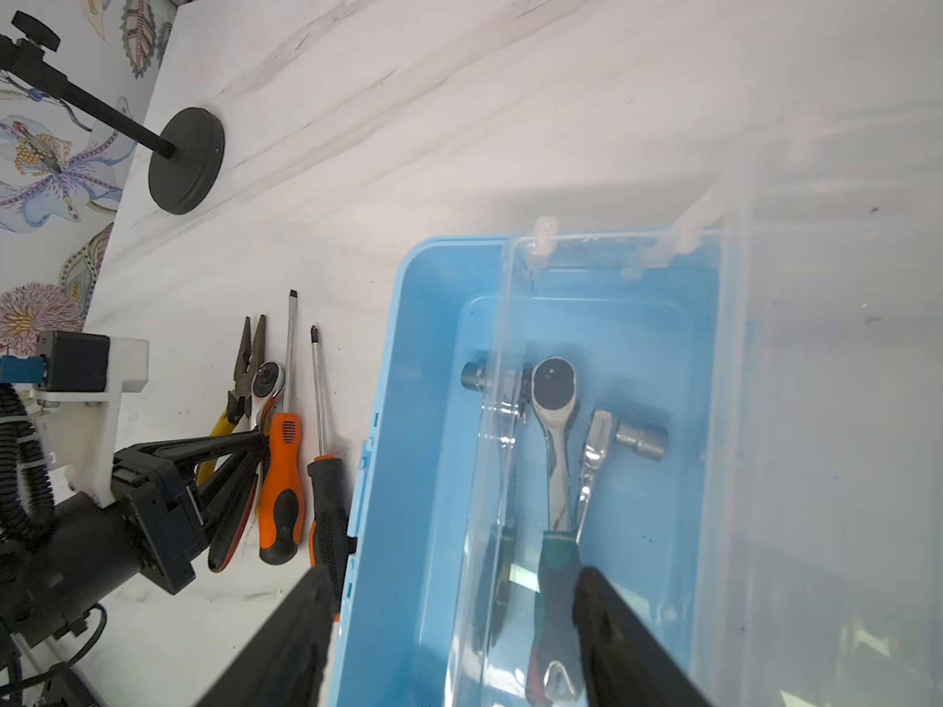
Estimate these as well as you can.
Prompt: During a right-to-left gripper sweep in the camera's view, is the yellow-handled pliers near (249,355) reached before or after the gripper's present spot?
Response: after

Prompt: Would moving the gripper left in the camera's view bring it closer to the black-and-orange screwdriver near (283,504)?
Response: yes

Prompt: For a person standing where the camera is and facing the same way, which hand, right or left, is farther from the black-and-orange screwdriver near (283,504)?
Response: right

